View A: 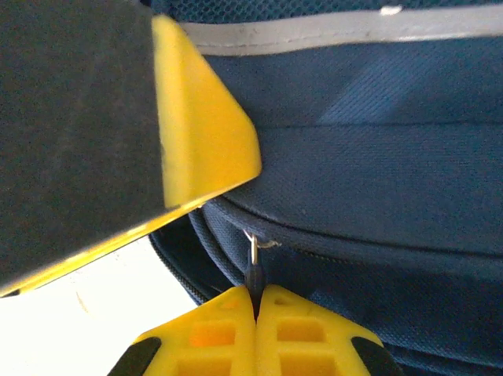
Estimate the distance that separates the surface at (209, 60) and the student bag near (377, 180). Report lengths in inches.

2.3

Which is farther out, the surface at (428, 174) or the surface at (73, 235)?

surface at (428, 174)

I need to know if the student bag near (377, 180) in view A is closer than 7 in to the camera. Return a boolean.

True

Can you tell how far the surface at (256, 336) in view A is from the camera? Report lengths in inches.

2.6

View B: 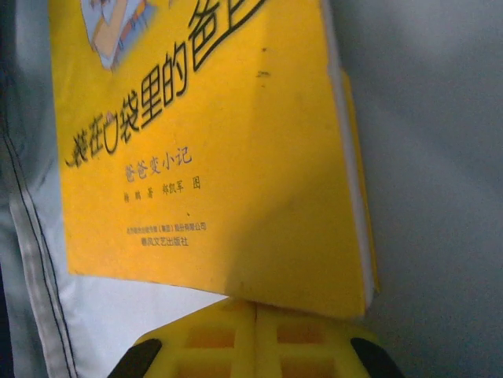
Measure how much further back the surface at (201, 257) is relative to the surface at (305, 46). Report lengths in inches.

1.0

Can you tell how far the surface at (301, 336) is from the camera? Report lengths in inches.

2.8

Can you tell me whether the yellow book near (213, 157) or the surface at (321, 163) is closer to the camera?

surface at (321, 163)

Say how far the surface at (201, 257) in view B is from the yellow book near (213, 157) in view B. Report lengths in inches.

1.2

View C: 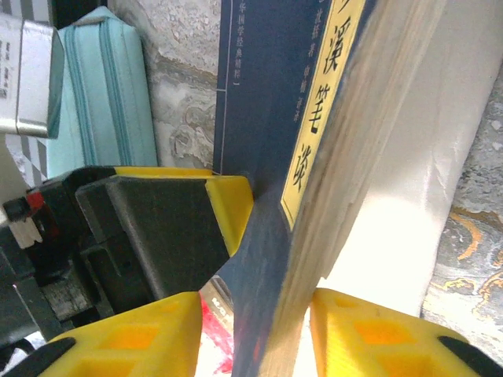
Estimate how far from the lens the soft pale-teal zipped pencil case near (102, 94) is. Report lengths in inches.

8.7

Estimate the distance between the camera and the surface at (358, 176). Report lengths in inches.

3.1

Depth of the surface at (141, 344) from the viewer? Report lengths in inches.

2.9

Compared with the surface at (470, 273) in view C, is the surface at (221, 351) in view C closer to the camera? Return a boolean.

False

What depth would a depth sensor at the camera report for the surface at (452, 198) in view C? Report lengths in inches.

4.4

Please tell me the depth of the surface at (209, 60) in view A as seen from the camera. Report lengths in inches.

3.5

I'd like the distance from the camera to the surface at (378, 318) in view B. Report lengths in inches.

3.3

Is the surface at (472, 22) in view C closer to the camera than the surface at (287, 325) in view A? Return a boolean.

False

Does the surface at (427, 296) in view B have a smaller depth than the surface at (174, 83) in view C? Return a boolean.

True

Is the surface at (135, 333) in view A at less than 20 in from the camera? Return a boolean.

True

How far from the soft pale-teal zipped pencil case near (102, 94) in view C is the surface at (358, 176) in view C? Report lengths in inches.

8.1

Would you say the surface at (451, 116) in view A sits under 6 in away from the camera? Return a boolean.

True

